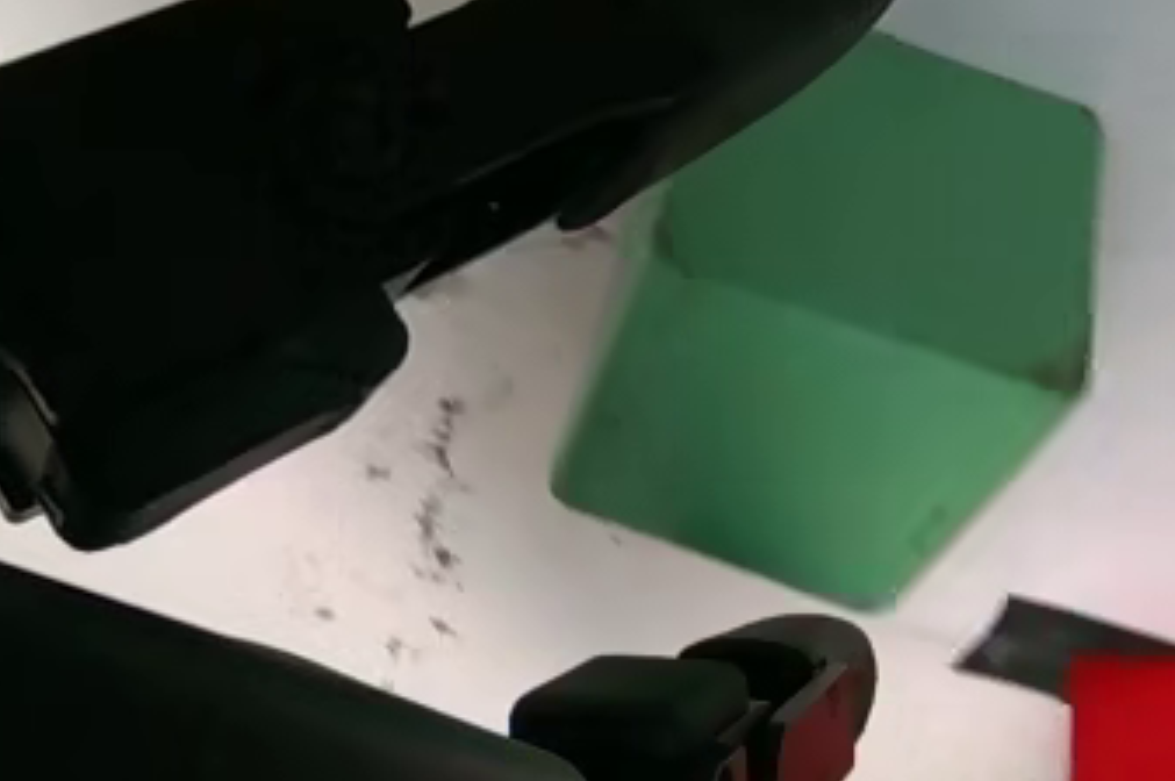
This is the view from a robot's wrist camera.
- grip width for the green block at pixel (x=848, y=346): 4.6 cm
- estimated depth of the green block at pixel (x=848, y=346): 13.9 cm
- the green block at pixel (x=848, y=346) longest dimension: 6.6 cm
